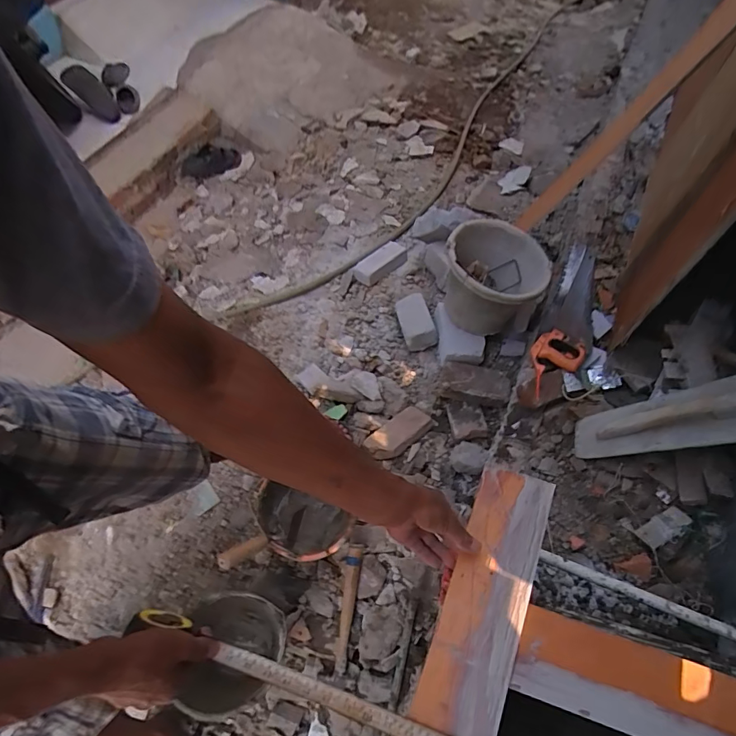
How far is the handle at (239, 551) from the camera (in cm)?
100.0
